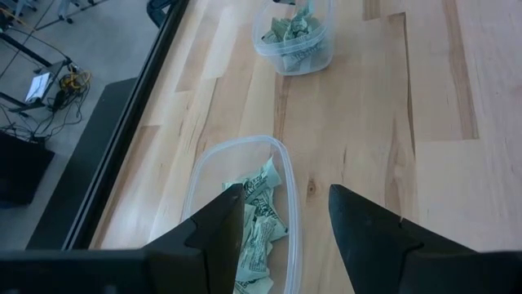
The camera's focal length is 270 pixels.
The green packet seen at (263, 180), left of the hand or right of it?

Left.

Tell me the distance from the viewpoint to the wider bin seen at (240, 155).

11.4 inches.

Is the gripper's aim off the wider bin seen at (240, 155) by no more than 1.4 inches?

No.

